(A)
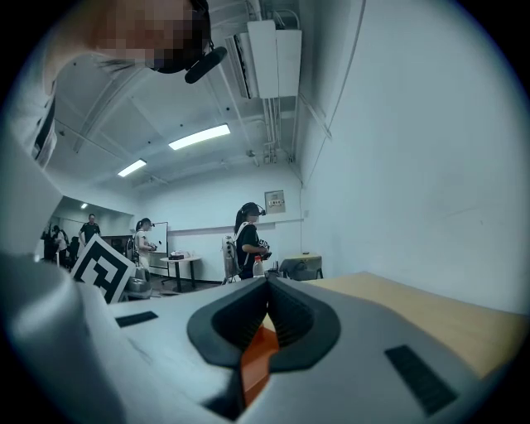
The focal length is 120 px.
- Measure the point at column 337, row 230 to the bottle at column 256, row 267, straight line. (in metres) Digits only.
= 1.10
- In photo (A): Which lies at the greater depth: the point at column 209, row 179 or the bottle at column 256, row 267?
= point at column 209, row 179
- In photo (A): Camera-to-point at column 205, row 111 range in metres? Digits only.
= 1.87
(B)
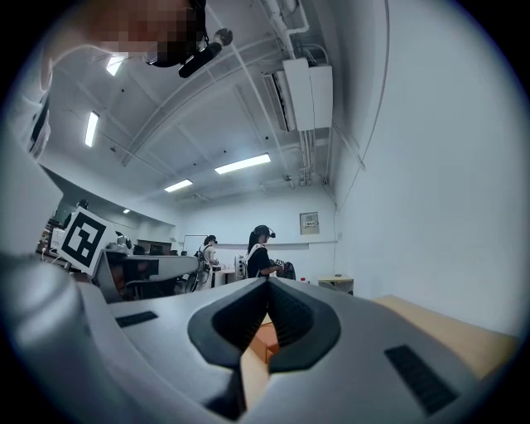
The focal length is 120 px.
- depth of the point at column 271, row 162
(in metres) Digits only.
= 2.90
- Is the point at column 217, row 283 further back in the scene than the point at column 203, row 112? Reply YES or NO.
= YES
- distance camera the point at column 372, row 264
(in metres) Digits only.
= 1.15
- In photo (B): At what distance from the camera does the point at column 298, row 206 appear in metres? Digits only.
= 3.27
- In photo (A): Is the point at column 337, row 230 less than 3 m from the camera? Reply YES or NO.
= YES
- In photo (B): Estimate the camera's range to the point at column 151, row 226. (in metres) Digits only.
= 4.86
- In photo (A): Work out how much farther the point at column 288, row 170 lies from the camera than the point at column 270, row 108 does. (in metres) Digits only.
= 1.37
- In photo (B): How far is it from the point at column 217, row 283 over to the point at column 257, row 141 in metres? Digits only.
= 4.01
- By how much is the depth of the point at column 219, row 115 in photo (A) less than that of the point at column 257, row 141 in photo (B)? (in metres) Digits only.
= 0.49
